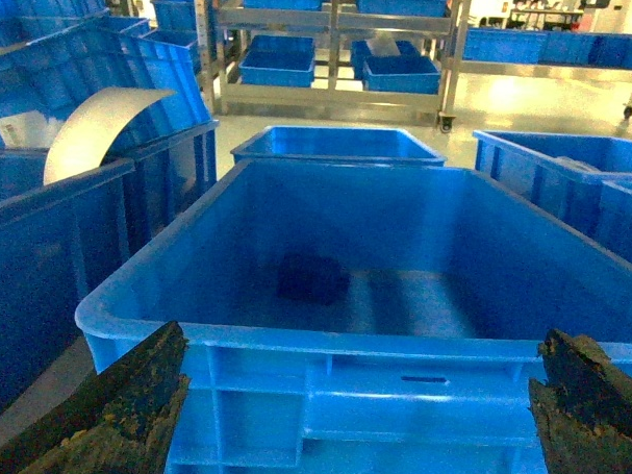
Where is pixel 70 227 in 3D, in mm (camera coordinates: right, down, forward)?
(-247, -9, 430)

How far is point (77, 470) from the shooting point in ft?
0.210

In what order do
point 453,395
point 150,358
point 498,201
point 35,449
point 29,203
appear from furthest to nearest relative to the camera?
point 498,201
point 29,203
point 453,395
point 150,358
point 35,449

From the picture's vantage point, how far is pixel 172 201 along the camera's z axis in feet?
2.393

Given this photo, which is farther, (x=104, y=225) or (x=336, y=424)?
(x=104, y=225)

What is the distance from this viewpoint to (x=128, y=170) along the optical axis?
20.77 inches

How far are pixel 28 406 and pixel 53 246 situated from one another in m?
0.144

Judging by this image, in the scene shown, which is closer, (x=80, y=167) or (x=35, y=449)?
(x=35, y=449)

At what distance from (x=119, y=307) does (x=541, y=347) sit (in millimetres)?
191

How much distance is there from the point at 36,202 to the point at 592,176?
62.7cm

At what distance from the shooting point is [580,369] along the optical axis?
0.269ft

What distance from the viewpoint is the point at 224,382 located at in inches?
7.19

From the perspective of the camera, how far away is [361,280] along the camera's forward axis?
0.580m

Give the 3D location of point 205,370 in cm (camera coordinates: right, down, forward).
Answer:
(-4.8, 5.8, 18.3)

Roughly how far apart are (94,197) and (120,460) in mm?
457

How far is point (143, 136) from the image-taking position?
63.2 centimetres

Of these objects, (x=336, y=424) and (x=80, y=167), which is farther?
(x=80, y=167)

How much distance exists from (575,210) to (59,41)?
2.352ft

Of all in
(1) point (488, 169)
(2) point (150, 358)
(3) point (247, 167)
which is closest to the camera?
(2) point (150, 358)

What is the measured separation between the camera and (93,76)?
57.8 centimetres

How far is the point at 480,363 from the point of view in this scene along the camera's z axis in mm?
176

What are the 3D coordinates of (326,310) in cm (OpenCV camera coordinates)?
(1.3, 9.1, 51.3)
